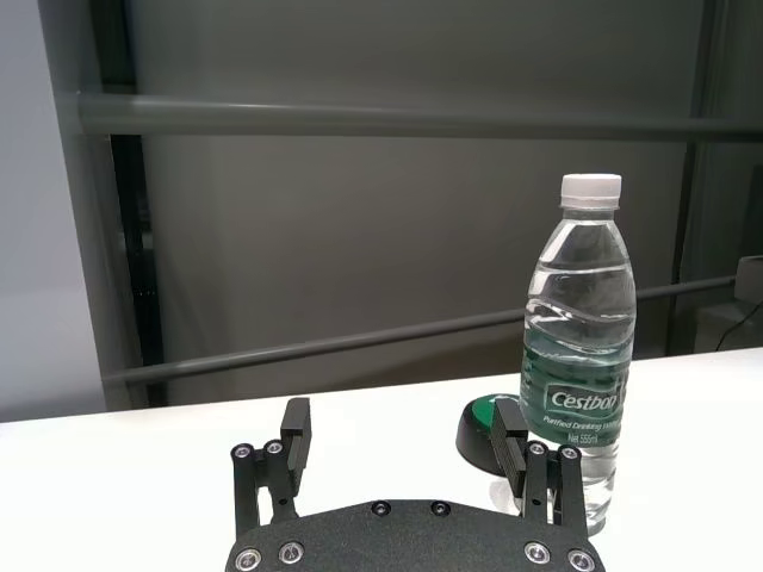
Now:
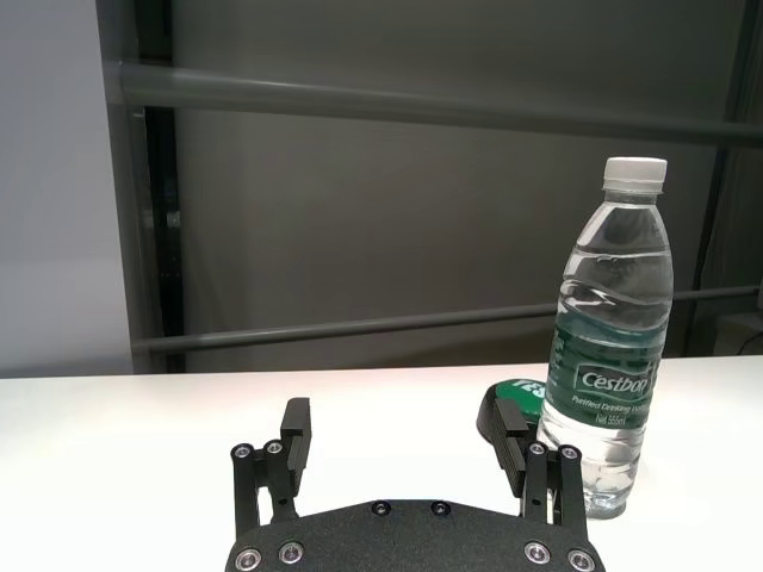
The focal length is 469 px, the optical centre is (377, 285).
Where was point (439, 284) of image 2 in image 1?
[420, 293]
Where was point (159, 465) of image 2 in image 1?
[130, 509]
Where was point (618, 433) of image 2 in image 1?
[591, 450]
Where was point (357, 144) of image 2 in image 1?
[329, 159]
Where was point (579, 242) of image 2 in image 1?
[543, 259]
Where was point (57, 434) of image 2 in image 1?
[23, 483]
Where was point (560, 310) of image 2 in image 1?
[527, 329]
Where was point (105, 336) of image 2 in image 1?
[74, 370]
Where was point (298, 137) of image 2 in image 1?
[269, 155]
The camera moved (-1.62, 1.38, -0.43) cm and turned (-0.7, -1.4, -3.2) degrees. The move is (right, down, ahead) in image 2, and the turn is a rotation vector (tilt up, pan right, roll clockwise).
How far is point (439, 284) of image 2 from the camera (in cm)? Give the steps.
Same point in image 1: (420, 293)
Lens distortion: small
With the camera's turn undone = (420, 293) rotated by (0.7, 1.4, 3.2) degrees = (431, 290)
Parallax in x = 431 − 439 = -8 px, too small to triangulate
Estimated depth ≈ 102.0 cm
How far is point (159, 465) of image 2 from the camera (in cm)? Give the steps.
Same point in image 1: (130, 509)
Lens distortion: small
With the camera's turn undone = (130, 509) rotated by (0.7, 1.4, 3.2) degrees = (134, 486)
Parallax in x = 134 − 159 = -25 px
Pixels from centre = 134 − 377 = -243 px
Depth = (focal length × move right − pixels from centre × move ahead) ÷ parallax = (469 × (-1.62) − (-243) × (-0.43)) ÷ (-25) = (-759.78 − 104.49) ÷ (-25) = -864.27 ÷ (-25) = 34.6 cm
